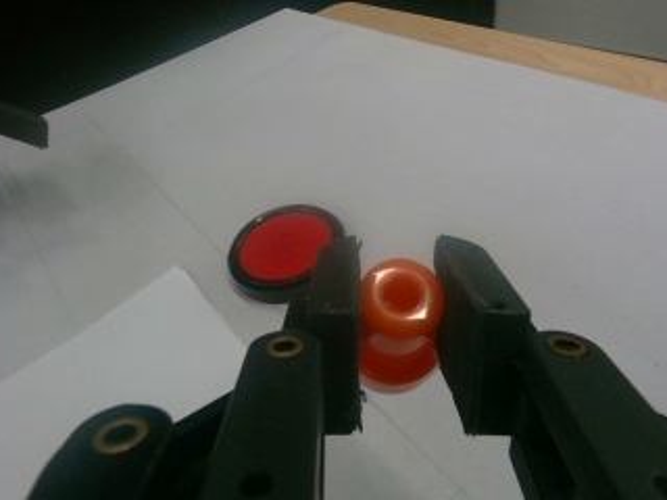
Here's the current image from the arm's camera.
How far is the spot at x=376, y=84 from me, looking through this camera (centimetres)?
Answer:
41 centimetres
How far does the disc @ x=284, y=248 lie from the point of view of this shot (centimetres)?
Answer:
26 centimetres
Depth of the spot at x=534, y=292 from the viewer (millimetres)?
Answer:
216 millimetres
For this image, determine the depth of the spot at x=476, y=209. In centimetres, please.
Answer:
27 centimetres
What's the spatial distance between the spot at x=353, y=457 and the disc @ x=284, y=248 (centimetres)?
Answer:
12 centimetres
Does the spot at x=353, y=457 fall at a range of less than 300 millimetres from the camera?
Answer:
Yes
